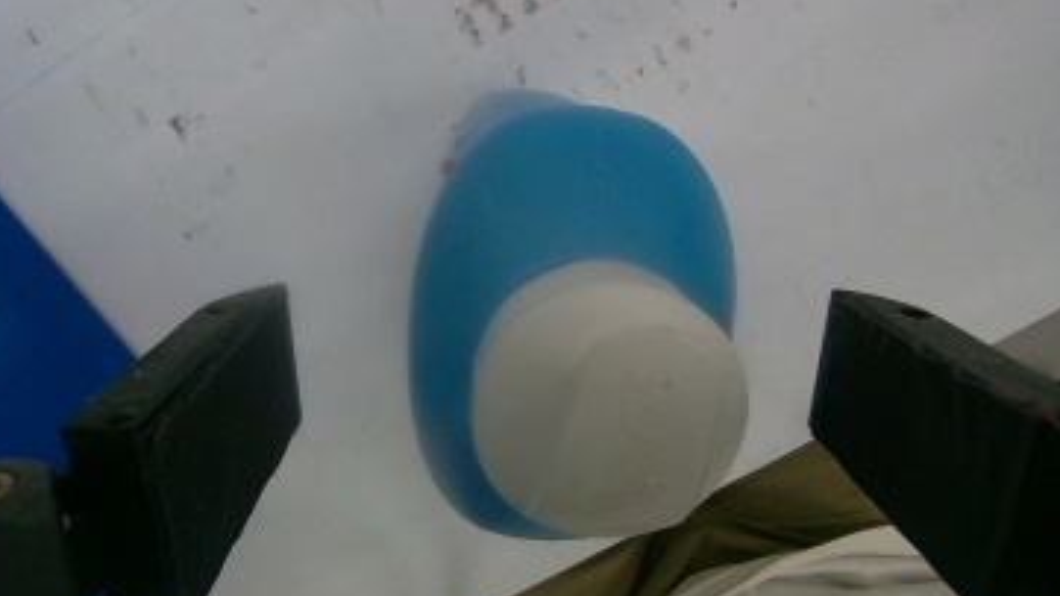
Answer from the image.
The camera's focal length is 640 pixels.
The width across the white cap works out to 1.2 in.
